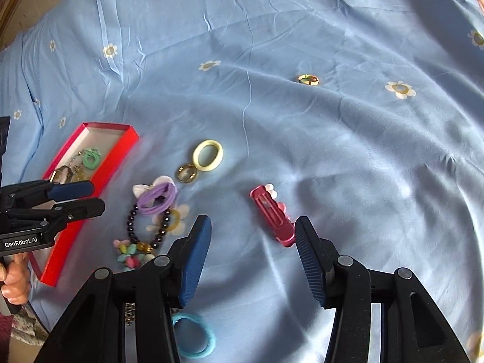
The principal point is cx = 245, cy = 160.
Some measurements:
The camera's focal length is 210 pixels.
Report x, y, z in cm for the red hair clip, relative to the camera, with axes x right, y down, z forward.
(1.0, 2.5, 17.7)
